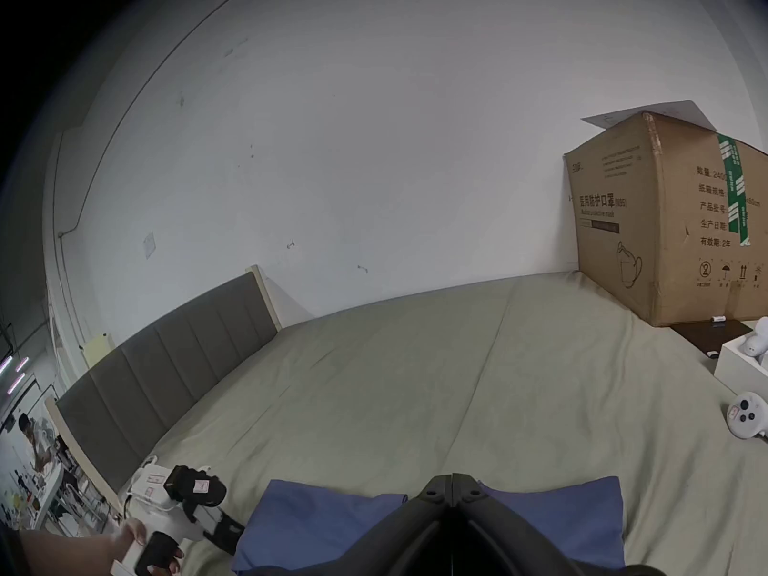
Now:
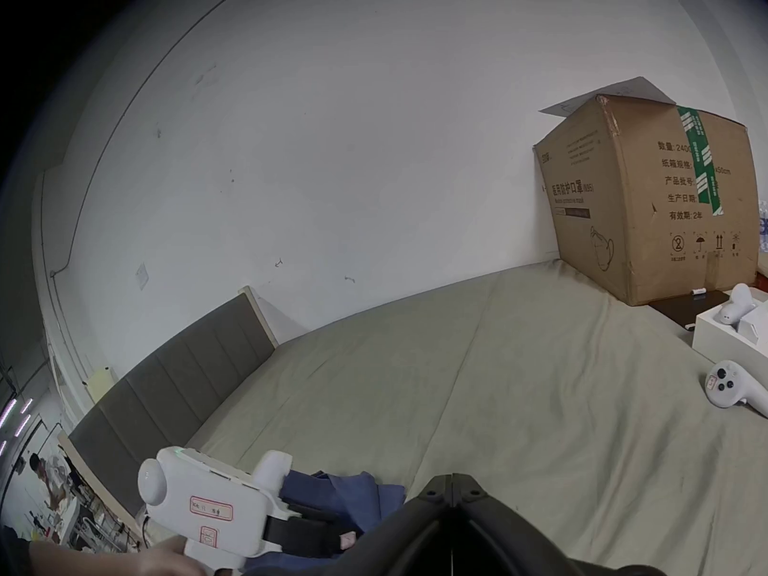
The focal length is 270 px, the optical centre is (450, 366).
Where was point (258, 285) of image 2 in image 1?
[266, 265]
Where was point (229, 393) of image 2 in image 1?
[226, 373]
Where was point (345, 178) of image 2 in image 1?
[370, 164]
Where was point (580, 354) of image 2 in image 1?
[605, 371]
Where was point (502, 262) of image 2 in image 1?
[521, 268]
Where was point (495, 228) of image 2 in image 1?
[518, 233]
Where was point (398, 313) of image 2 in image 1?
[410, 309]
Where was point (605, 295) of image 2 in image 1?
[627, 313]
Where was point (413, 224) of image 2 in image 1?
[434, 219]
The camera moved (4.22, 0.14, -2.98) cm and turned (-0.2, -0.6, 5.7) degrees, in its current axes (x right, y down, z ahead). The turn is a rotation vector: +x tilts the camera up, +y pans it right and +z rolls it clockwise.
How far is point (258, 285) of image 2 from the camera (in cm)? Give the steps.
In image 1: (266, 265)
Lens distortion: too large to triangulate
Depth ≈ 115.8 cm
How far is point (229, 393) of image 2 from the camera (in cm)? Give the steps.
In image 1: (226, 373)
Lens distortion: too large to triangulate
Depth ≈ 93.3 cm
